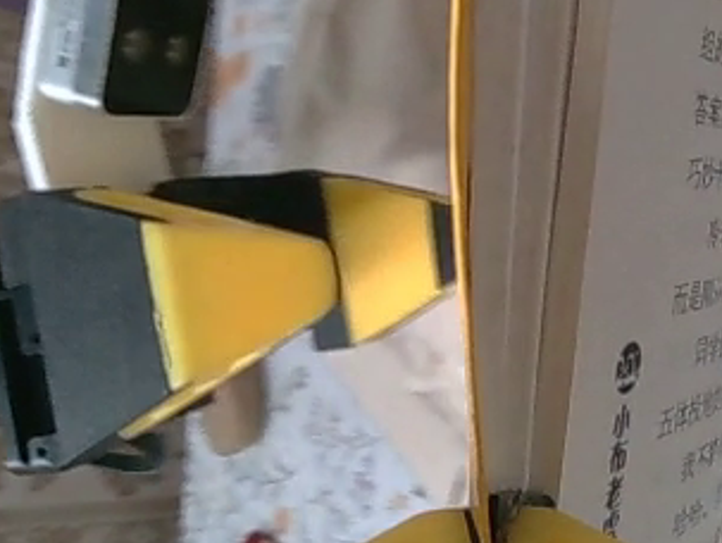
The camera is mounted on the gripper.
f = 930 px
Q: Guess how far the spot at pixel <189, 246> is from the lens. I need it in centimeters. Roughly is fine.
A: Its depth is about 20 cm.
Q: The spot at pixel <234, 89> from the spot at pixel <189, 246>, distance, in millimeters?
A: Close to 618 mm.
